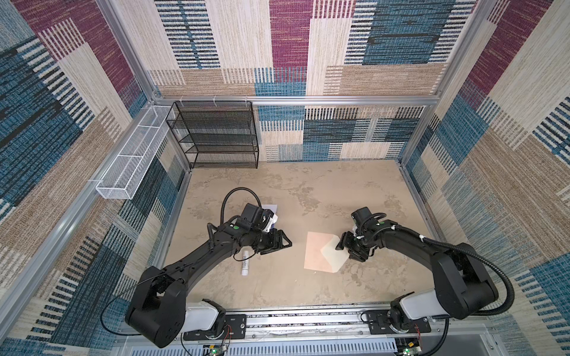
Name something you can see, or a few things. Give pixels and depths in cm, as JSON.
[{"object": "aluminium base rail", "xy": [365, 330], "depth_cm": 74.7}, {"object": "black wire shelf rack", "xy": [212, 134], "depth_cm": 111.7}, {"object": "white wire mesh basket", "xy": [122, 179], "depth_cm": 71.6}]
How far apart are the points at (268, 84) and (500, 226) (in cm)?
94.4
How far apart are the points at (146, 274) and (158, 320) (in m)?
0.085
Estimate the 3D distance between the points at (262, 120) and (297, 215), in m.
0.478
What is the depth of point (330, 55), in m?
0.834
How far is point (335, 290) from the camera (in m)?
0.820
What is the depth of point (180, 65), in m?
0.852
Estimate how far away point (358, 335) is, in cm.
73.6
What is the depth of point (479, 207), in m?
0.776
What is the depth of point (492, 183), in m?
0.723
